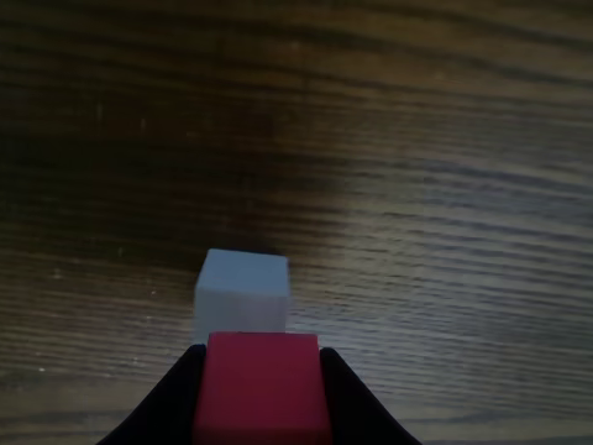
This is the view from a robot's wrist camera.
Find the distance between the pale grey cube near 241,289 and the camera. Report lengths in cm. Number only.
10.9
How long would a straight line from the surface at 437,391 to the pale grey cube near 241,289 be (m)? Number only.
0.092
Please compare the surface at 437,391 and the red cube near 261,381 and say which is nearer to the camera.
red cube near 261,381
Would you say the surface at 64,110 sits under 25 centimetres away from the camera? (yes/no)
Yes
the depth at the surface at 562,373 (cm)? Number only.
15.4
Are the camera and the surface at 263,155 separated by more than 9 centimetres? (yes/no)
Yes
